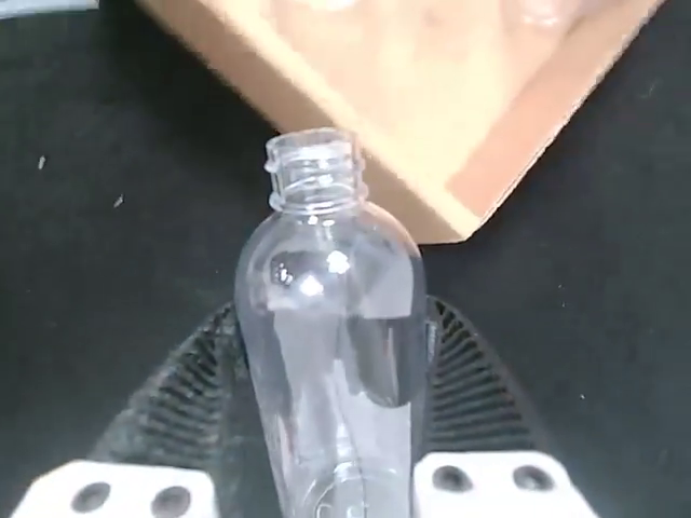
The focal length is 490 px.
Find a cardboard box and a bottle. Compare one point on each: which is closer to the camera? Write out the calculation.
Cardboard box: at (455, 94), depth ≈ 20.3 cm
Bottle: at (332, 297), depth ≈ 12.3 cm
Compare the depths: 12.3 < 20.3
Closer to the camera: bottle
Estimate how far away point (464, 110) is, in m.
0.204
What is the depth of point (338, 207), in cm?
12.4
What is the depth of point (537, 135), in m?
0.164
